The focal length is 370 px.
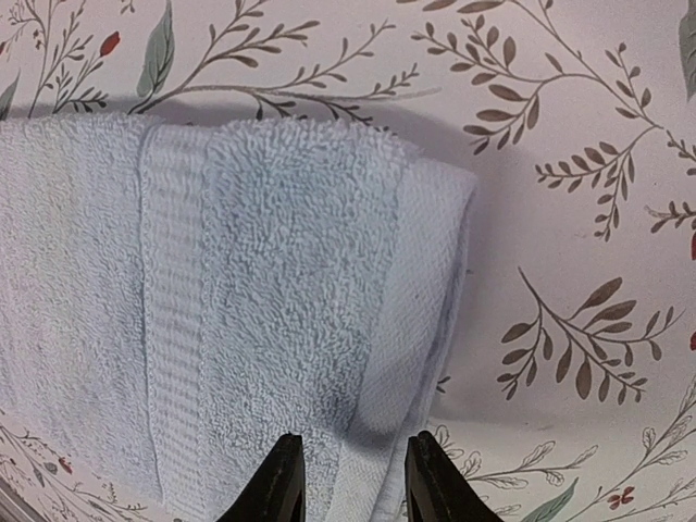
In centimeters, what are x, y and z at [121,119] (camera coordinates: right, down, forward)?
(-6.7, -4.1, 8.9)

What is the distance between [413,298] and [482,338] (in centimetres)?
2.5

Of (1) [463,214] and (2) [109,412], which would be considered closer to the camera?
(1) [463,214]

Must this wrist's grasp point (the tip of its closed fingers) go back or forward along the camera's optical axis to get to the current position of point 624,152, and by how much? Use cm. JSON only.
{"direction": "back", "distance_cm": 1.7}

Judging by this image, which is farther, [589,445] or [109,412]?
[109,412]

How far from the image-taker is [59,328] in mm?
116

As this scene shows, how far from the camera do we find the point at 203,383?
0.352 feet

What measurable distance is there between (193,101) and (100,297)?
73mm

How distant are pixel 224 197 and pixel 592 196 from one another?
0.312 ft

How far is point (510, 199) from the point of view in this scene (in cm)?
8.5

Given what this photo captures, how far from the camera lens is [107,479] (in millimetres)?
145

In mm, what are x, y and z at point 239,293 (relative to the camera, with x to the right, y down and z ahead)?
(-30, 9, 97)

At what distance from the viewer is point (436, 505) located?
0.064 meters

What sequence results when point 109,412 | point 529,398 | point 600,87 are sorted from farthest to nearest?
point 109,412, point 529,398, point 600,87

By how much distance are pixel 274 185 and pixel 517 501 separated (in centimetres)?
13.7

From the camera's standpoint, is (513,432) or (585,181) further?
(513,432)

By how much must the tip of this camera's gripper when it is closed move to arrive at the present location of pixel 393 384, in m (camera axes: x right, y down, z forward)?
(0.010, -0.019, 0.002)

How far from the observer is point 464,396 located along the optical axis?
100mm

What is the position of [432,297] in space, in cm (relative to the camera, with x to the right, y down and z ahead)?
(2.0, 0.9, 8.7)

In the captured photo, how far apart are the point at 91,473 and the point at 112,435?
6.3 cm

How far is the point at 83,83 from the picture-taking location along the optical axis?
9.5 centimetres

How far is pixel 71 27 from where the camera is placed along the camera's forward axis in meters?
0.090

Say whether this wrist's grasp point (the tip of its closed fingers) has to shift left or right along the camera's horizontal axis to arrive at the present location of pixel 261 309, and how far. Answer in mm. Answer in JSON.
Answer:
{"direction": "left", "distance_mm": 25}

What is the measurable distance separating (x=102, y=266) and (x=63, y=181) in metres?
0.033

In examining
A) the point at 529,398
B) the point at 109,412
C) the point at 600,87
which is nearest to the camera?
the point at 600,87

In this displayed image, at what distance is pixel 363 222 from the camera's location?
87 millimetres

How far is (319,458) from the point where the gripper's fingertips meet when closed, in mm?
22
